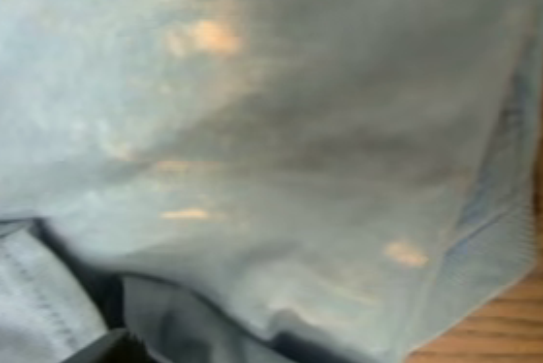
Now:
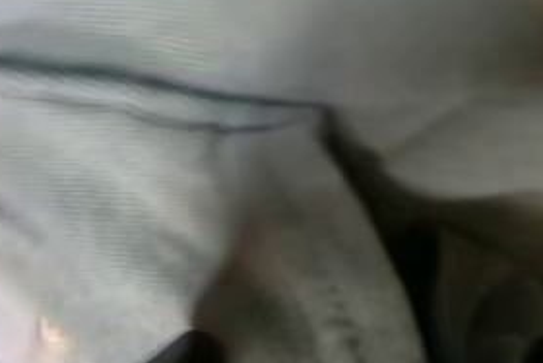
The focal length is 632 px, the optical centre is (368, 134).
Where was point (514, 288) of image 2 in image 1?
[181, 307]
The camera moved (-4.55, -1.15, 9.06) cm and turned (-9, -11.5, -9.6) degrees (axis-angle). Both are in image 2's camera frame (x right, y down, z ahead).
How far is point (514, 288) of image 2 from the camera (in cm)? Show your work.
Match in image 1: (181, 307)
Lens distortion: small
Corrected for the turn = (181, 307) rotated by (9, 11.5, 9.6) degrees = (299, 178)
Shift in x = 299 - 514 = -215 px
Pixels from centre = 299 - 368 = -69 px
Depth = (focal length * move right - pixels from centre * move ahead) / shift = (632 * (-4.55) - (-69) * 9.06) / (-215) = (-2875.6 - (-625.14)) / (-215) = -2250.46 / (-215) = 10.5 cm
